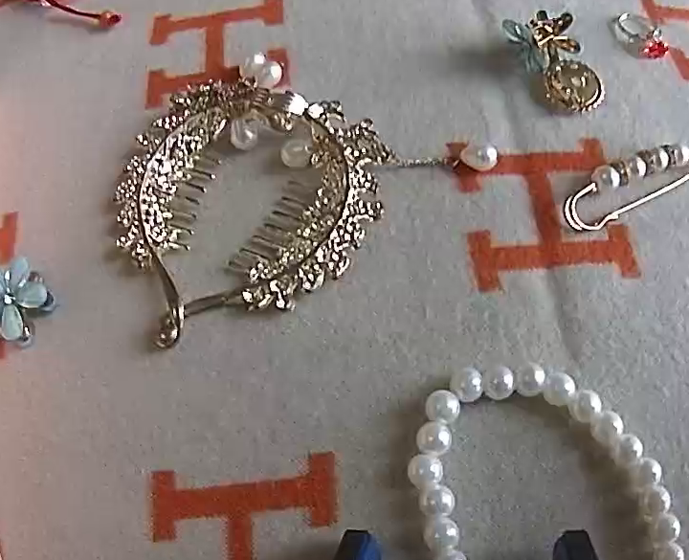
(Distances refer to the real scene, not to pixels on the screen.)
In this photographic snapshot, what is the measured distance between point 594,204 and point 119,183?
0.133m

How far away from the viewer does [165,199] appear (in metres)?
0.156

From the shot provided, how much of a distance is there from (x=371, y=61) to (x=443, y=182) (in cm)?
4.8

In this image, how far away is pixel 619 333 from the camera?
0.444 feet

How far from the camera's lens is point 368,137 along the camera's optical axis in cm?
15.3

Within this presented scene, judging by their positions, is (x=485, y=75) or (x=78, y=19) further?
(x=78, y=19)

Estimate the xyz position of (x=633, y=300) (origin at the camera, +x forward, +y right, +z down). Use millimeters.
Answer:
(139, 74, 4)

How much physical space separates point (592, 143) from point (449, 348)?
77mm

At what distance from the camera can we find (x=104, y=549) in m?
0.124

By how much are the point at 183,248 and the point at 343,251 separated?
0.042 m

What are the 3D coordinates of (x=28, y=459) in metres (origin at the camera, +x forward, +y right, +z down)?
(0.133, -0.085, 0.042)

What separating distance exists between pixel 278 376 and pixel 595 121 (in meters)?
0.116

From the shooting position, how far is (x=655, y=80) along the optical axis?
6.59 inches

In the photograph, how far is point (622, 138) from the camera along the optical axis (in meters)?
0.158

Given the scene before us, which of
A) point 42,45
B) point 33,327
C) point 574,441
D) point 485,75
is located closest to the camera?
point 574,441

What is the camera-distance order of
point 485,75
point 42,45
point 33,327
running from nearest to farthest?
point 33,327
point 485,75
point 42,45

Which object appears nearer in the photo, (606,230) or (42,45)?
(606,230)

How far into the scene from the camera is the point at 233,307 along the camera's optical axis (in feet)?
0.471

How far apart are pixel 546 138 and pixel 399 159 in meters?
0.043

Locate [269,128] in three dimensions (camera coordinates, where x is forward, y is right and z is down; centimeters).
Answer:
(16.3, -2.2, -4.3)

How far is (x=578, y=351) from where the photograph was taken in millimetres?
134

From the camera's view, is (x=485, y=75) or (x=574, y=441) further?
(x=485, y=75)

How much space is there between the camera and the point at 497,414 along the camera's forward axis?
0.130 metres
